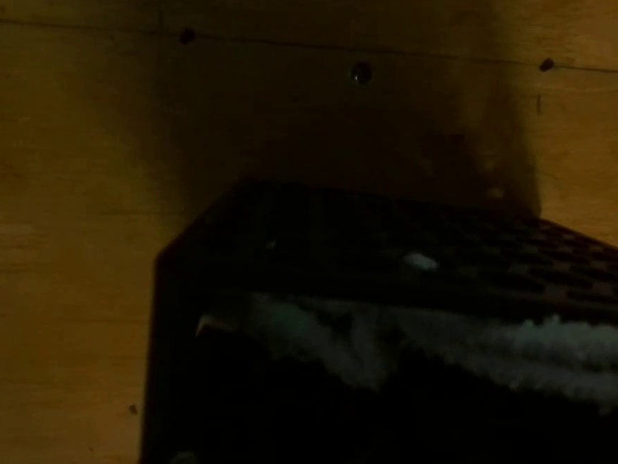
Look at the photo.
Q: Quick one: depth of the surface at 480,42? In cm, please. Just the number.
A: 20.6
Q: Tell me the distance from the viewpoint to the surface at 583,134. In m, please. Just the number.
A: 0.215
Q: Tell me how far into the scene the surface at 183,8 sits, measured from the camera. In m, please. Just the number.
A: 0.203
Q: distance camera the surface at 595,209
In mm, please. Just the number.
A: 223
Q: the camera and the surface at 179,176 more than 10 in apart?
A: No
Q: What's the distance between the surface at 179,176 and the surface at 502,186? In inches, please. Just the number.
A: 5.4
